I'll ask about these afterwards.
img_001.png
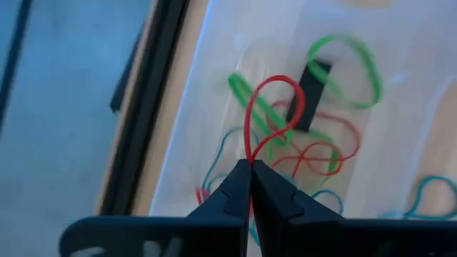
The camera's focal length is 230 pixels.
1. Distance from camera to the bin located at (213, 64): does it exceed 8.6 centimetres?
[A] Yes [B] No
A
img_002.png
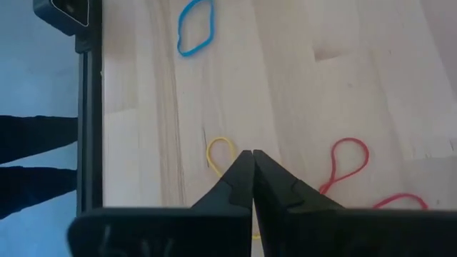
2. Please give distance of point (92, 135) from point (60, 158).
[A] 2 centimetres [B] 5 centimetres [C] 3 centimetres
B
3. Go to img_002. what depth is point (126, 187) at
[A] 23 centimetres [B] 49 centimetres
A
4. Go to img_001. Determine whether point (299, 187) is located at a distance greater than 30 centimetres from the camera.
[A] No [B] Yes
A
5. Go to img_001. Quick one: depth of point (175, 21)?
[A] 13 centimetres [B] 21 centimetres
B
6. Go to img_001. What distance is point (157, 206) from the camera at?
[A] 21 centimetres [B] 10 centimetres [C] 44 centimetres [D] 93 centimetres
A
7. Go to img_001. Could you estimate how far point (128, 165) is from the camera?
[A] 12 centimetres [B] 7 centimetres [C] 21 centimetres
C
